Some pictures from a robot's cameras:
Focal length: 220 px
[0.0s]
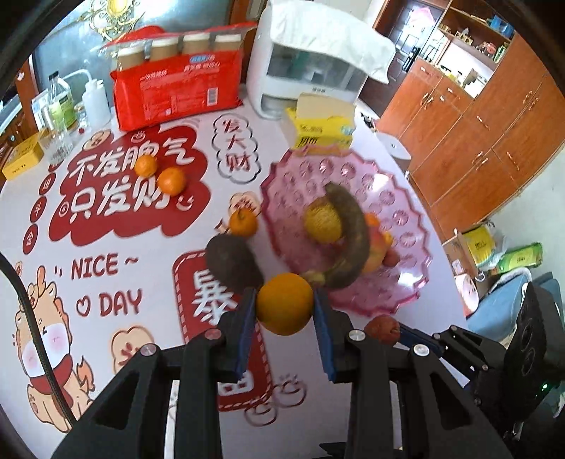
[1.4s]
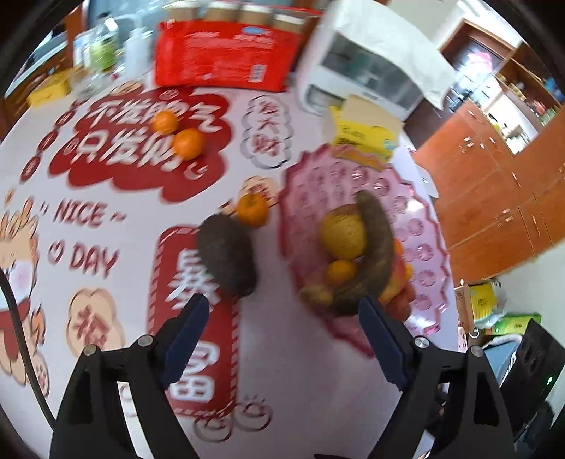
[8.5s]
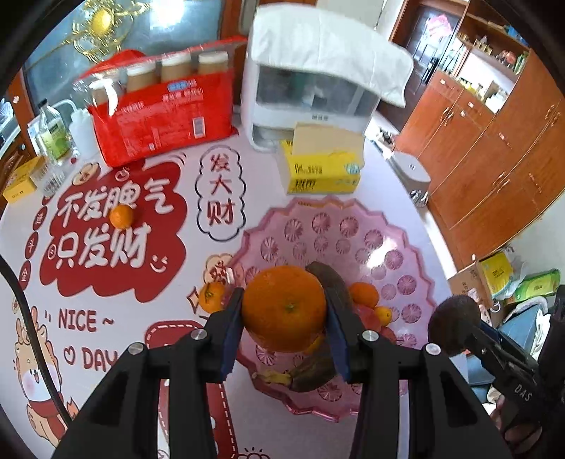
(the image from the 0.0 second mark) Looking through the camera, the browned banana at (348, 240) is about 24.6 centimetres away.
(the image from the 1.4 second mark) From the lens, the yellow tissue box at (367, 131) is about 34.5 centimetres away.
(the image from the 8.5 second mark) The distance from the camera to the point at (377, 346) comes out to 6.5 centimetres.
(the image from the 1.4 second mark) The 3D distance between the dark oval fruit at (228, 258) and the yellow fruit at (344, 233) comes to 12.4 centimetres.
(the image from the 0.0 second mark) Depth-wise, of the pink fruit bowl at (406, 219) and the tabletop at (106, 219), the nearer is the tabletop.
